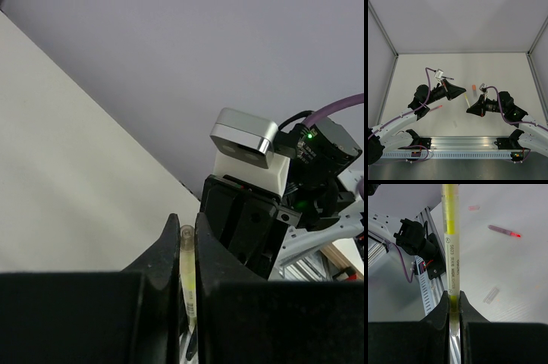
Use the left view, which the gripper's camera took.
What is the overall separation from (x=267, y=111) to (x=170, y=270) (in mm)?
676

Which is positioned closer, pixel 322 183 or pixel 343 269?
pixel 322 183

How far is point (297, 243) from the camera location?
0.486m

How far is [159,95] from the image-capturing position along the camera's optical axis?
743mm

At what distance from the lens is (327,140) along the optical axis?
242 millimetres

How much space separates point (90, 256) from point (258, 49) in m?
0.538

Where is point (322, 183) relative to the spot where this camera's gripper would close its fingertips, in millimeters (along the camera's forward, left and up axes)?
(125, -129, 17)

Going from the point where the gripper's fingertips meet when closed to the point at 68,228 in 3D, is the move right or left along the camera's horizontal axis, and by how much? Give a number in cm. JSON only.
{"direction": "left", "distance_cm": 17.7}

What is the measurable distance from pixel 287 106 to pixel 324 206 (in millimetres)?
425

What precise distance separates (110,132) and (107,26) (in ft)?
0.822

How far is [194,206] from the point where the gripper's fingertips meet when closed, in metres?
0.596

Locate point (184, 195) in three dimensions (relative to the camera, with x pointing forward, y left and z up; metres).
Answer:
(0.745, -0.007, -0.033)

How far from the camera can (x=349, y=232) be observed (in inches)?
19.19

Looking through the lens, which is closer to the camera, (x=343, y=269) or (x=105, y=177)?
(x=105, y=177)

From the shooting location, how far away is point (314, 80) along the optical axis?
2.097ft

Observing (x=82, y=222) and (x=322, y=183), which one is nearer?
(x=322, y=183)

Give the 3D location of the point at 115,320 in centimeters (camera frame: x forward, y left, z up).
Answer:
(3.2, 0.7, -1.5)

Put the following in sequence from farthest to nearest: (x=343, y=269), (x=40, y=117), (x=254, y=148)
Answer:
(x=343, y=269), (x=40, y=117), (x=254, y=148)

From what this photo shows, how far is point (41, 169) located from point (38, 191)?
47 mm

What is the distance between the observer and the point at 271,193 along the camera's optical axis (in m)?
0.227

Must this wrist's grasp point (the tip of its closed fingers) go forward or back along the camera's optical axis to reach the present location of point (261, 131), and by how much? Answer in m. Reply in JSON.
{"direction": "forward", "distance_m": 0.042}

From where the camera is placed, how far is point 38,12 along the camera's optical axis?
726 mm

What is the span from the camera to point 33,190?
459mm

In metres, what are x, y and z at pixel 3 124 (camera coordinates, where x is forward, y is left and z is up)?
(0.496, 0.295, 0.095)

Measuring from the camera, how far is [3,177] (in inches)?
17.28

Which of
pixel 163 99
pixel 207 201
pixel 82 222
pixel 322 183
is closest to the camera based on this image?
pixel 207 201

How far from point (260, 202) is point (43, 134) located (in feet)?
1.513
